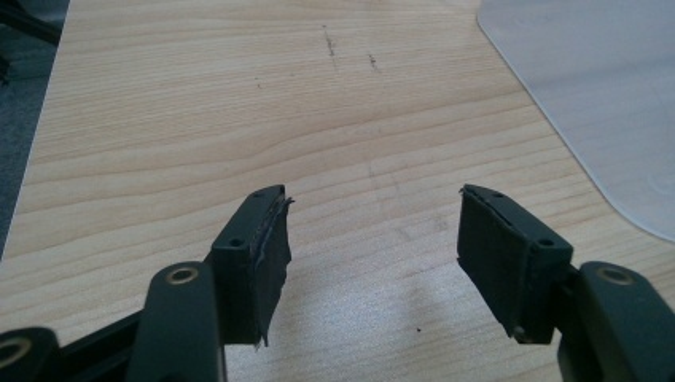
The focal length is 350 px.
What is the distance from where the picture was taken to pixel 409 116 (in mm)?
170

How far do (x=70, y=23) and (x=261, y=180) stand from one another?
16.9cm

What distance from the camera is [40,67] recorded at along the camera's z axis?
1.095 m

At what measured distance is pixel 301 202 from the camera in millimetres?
144

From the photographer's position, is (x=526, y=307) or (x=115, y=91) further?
(x=115, y=91)

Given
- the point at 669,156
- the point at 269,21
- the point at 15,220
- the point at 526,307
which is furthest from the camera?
the point at 269,21

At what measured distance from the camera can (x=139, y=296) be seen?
0.123m

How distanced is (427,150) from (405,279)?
0.063 metres

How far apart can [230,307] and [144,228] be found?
0.086 metres

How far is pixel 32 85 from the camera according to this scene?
3.475 ft

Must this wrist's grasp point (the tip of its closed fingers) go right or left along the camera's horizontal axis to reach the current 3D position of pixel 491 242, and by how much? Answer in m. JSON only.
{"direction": "right", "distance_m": 0.028}

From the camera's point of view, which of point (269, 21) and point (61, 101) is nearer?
point (61, 101)

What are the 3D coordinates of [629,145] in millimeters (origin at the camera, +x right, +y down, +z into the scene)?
(138, -22, 162)

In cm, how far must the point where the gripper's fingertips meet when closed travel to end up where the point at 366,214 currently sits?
2.9

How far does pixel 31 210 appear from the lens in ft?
0.461

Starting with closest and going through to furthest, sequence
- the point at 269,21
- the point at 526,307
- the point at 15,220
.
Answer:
the point at 526,307 → the point at 15,220 → the point at 269,21

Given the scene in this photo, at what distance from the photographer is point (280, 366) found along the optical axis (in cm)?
11.2

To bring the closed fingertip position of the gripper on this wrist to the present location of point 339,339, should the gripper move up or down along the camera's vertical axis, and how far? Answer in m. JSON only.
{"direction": "down", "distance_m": 0.043}

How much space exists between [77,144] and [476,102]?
0.637 ft

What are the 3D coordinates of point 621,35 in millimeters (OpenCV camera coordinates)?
(170, -93, 206)

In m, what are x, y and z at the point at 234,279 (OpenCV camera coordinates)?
(-0.021, 0.018, 0.070)

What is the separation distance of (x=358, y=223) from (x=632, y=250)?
0.355 feet

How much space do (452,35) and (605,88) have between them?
0.086 m

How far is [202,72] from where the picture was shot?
18.6 cm

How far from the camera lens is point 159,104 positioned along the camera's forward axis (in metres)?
0.173

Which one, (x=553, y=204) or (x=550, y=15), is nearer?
(x=553, y=204)

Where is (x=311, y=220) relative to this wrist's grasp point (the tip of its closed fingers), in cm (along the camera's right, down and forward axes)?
(-2.0, 0.4, 2.7)
